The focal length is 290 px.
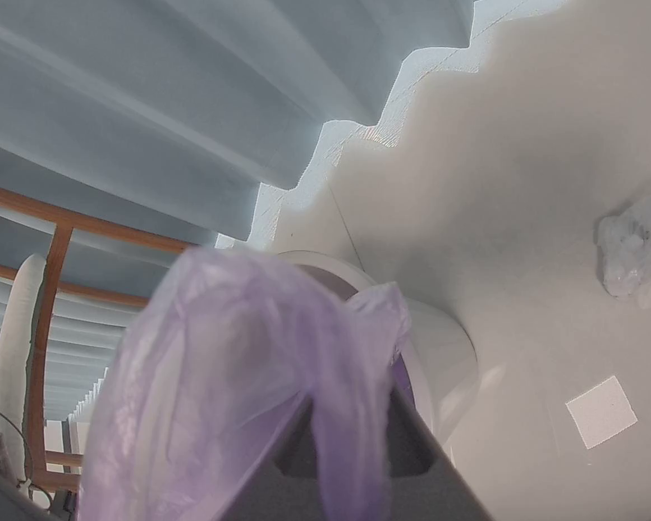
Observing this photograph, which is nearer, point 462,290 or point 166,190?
point 462,290

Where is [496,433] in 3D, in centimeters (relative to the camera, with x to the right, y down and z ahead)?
(20.4, 22.2, 30.2)

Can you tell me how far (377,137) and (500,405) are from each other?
0.485 m

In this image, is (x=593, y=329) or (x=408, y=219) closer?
(x=593, y=329)

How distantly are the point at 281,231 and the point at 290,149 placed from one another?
186 millimetres

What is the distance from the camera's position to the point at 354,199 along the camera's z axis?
0.530 meters

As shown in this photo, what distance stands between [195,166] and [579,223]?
25.59 inches

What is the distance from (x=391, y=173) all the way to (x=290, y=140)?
0.680 ft

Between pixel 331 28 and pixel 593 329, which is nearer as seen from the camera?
pixel 593 329

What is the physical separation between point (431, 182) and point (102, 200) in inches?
22.91

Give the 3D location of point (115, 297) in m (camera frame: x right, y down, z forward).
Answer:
(-0.552, 0.112, 0.687)

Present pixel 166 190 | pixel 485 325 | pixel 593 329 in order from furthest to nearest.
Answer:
pixel 166 190
pixel 485 325
pixel 593 329

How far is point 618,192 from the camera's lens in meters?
0.246

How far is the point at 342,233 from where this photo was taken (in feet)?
1.753

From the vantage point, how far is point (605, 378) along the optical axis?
0.233 meters

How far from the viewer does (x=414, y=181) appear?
0.451 m

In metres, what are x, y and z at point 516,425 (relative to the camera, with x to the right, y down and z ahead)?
(0.222, 0.209, 0.290)

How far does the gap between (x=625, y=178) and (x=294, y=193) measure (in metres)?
0.605

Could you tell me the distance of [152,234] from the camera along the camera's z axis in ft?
1.703

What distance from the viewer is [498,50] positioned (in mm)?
375

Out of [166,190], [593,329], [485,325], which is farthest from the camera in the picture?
[166,190]

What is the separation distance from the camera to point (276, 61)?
1.273 ft

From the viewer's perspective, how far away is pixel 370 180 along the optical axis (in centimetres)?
51.3
